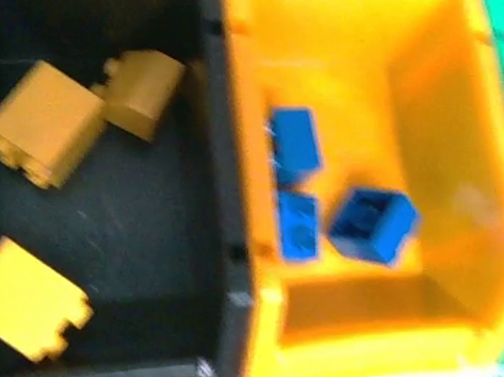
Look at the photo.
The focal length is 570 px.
> Compare the true physical dimensions of the black container at <140, 226> and the blue lego at <375, 219>. Which is smaller? Answer in JSON.
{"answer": "blue lego"}
> Which horizontal direction does the yellow lego at <13, 296> take toward the blue lego at <375, 219> in this image, right or left? Answer in JSON.
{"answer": "right"}
> Using the wrist camera's axes, express the position of the yellow-orange bin at <375, 47> relative to the yellow lego at <13, 296> as left/right, up/down and forward/back distances. [centimetres] Positive means right and down and forward. Answer in JSON.
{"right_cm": 15.7, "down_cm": -11.6, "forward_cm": 7.8}
> Horizontally in the image, is the yellow lego at <13, 296> on the left or the right of the black container at <140, 226>? Answer in JSON.
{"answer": "left"}
> The blue lego at <375, 219> doesn't move. Which direction in the frame, up or down, does the yellow lego at <13, 296> have to travel to reach it? Answer in JSON.
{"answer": "up"}
